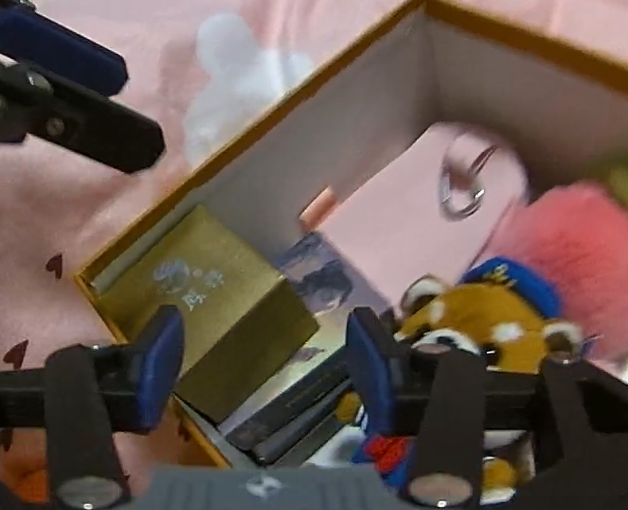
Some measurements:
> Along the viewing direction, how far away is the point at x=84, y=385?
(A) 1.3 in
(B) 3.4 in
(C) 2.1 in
(B) 3.4 in
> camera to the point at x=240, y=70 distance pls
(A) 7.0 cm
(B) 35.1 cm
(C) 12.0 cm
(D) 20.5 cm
(B) 35.1 cm
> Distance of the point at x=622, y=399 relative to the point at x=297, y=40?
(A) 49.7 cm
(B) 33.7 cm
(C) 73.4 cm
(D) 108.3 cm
(B) 33.7 cm
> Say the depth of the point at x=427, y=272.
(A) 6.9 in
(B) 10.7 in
(B) 10.7 in
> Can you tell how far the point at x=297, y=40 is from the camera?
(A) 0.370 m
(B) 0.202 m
(A) 0.370 m
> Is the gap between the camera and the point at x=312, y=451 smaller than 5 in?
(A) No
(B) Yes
(A) No
